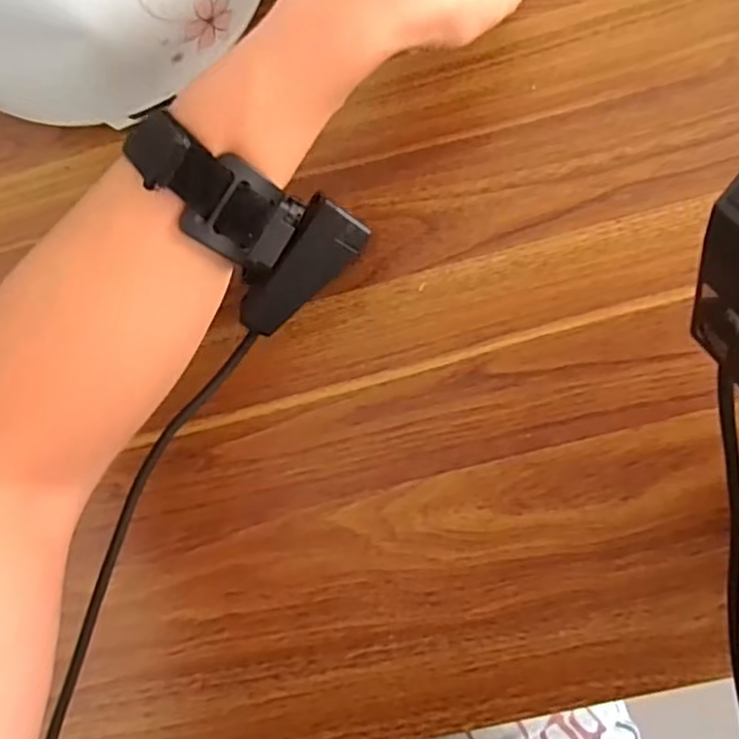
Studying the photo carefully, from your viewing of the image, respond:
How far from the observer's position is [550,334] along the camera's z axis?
328 millimetres

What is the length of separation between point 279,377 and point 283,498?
2.46 inches

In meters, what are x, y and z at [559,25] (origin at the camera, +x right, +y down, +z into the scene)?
(0.102, -0.184, 0.336)

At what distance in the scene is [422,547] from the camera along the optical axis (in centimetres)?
33.6

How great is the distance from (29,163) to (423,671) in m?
0.354

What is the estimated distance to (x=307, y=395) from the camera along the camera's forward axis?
1.150ft

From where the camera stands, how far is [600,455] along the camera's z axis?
32.1cm

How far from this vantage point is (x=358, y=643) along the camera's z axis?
0.339 metres

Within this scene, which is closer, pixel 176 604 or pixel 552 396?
pixel 552 396

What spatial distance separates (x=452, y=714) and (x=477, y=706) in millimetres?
12

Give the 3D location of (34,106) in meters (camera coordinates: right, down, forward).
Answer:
(-0.167, -0.133, 0.333)

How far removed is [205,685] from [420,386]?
18.7cm

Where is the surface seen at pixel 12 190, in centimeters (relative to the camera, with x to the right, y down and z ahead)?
(-20.8, -10.6, 39.3)

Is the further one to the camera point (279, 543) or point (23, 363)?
point (279, 543)

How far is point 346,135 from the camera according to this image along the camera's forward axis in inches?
13.90

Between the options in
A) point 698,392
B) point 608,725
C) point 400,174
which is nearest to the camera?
point 698,392

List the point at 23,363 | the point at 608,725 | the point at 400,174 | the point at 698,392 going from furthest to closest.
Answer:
the point at 608,725 → the point at 400,174 → the point at 698,392 → the point at 23,363

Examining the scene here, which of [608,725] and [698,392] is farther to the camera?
[608,725]

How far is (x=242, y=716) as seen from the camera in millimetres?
349

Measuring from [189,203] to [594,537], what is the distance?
0.785 ft

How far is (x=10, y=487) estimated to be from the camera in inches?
9.75

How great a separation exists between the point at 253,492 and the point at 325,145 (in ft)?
0.620

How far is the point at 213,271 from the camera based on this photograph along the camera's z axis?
27.1 cm
